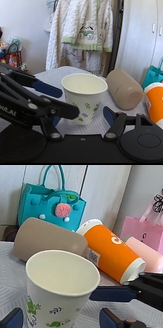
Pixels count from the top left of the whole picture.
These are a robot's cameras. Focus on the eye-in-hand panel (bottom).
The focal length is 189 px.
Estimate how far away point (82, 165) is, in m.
0.94
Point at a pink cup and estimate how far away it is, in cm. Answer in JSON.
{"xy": [148, 253], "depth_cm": 36.9}
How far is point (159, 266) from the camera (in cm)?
35.8
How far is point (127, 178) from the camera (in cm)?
111.0
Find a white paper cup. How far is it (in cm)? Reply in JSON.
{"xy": [57, 293], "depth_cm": 14.2}
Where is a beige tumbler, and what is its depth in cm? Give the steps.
Pixel: (49, 243)
Edges: (15, 235), (81, 255)
Apparent size = sqrt((81 - 15)**2 + (255 - 235)**2) = 69 px
Physical size ~ 10.3 cm
Distance = focal length * physical size / apparent size = 189 * 10.3 / 69 = 28.2 cm
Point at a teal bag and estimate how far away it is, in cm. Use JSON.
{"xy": [52, 205], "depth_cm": 78.0}
